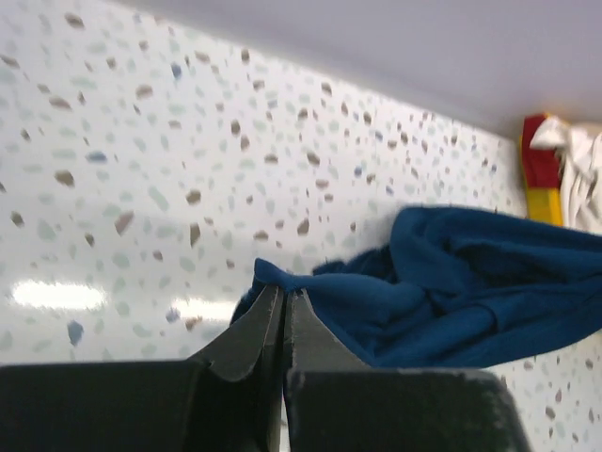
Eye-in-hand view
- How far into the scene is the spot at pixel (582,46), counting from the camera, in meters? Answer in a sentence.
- In camera coordinates, the spot at pixel (582,46) has a depth of 0.532 m.
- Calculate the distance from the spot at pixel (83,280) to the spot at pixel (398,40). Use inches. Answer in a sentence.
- From the spot at pixel (83,280) to the spot at pixel (398,40) it is 20.2 in.
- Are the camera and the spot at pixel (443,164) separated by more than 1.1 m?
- no
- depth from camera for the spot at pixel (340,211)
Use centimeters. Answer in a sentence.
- The spot at pixel (340,211) appears at a camera distance of 50.1 cm.
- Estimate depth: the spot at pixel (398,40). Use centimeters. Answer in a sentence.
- Looking through the camera, the spot at pixel (398,40) is about 53.4 cm away.
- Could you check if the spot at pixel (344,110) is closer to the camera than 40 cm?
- no
